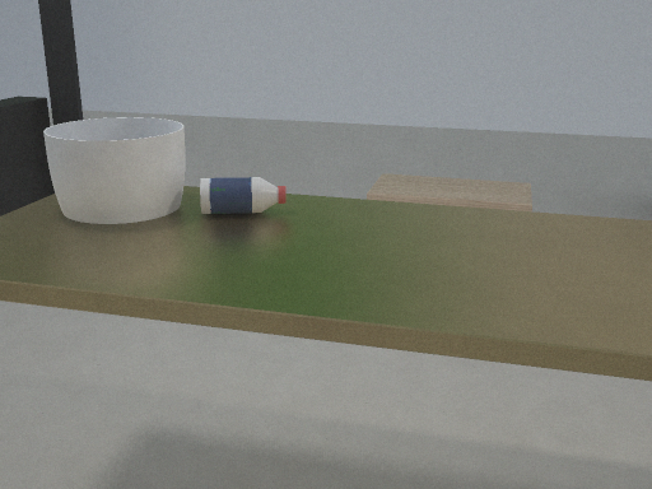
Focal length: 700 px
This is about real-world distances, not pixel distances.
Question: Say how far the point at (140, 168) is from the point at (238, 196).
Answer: 16 centimetres

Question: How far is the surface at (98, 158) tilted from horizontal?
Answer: 89 degrees

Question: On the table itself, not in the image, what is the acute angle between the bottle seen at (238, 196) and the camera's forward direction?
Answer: 84 degrees

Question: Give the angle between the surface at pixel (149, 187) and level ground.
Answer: 84 degrees

